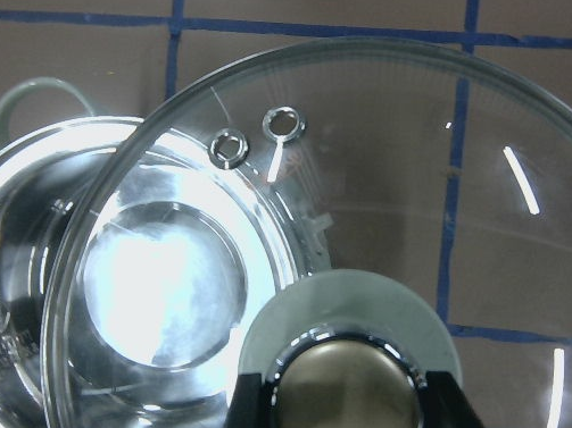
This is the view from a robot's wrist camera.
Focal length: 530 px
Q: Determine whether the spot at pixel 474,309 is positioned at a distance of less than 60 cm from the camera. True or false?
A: True.
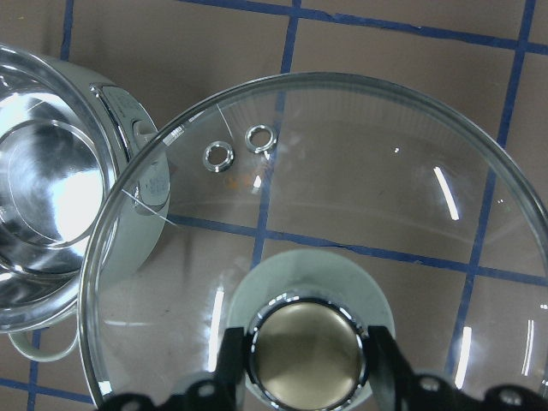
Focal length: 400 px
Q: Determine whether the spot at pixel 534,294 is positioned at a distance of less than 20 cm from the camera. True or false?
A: False.
